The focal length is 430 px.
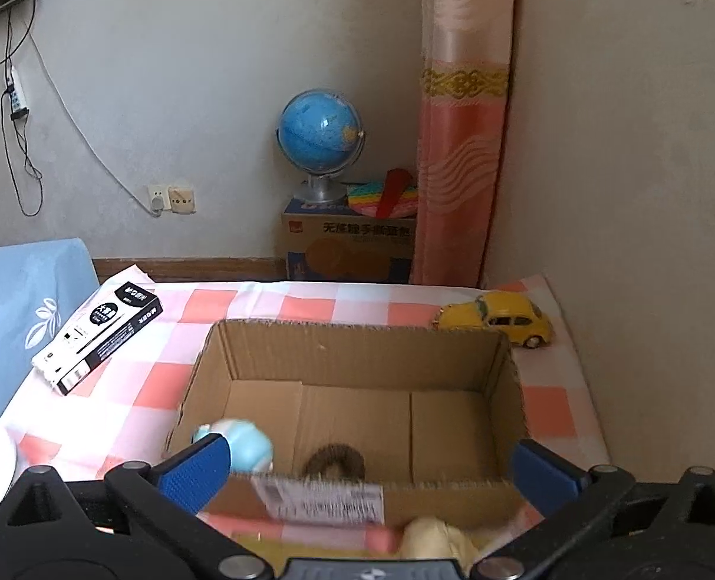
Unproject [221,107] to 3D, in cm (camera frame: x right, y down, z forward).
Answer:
(-39.4, -53.9, 116.5)

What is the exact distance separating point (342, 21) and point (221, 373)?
40.28 inches

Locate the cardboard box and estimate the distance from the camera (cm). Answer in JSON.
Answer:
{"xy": [353, 359], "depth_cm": 35.5}

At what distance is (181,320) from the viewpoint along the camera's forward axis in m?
0.46

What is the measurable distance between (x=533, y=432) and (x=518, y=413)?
0.236 ft

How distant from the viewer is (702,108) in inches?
8.09

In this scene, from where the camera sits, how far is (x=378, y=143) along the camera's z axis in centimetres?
119.9

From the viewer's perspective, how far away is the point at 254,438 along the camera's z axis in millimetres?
274

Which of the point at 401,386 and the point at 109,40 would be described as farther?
the point at 109,40

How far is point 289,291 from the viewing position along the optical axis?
49.2 cm

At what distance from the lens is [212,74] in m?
1.11

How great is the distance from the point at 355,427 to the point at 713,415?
26.4 cm

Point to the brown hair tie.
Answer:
[333,461]

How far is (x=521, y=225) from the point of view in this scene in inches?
25.96

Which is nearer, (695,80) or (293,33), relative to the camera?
(695,80)

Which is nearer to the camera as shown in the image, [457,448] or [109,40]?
[457,448]

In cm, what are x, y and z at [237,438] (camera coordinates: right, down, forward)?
(-8.0, 9.6, 26.9)

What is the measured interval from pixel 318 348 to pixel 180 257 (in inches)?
50.82

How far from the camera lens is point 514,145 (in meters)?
0.70

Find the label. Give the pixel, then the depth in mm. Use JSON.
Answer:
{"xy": [323, 502], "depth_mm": 243}
